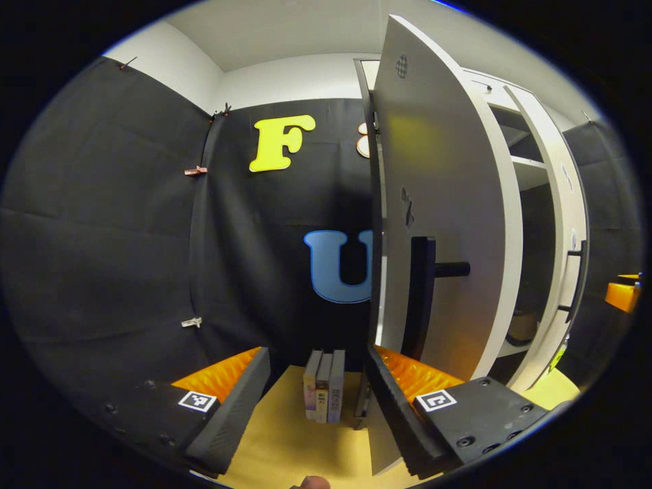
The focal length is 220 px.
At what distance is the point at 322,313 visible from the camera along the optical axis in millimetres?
852

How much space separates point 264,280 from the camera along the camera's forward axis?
0.859 metres

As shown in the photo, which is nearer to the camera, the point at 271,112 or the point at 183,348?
the point at 183,348

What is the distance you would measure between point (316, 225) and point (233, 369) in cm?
77.1

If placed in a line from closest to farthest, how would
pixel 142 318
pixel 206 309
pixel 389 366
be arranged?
pixel 389 366, pixel 142 318, pixel 206 309

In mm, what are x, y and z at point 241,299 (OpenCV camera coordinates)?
(-360, 269, 851)

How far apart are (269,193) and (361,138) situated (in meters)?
0.473

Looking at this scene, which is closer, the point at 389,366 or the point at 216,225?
the point at 389,366

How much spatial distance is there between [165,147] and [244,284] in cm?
72.5

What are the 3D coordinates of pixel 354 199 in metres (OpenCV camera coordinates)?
(0.112, -0.202, 0.832)

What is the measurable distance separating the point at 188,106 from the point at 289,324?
1.212 meters

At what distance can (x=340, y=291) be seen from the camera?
844mm

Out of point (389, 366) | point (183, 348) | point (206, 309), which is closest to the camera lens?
point (389, 366)

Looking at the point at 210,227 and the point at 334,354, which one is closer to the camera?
the point at 334,354

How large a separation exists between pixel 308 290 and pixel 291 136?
762mm

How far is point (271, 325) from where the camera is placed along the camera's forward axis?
2.833 feet

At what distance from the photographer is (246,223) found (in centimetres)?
85.5

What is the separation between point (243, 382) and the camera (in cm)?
8.4

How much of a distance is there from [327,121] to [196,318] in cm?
113.7

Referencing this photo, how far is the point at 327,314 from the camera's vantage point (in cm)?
85.0

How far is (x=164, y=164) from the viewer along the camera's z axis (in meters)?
0.600

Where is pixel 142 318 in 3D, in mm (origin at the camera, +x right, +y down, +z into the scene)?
(-620, 283, 499)

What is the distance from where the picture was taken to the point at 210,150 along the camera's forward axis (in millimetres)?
820
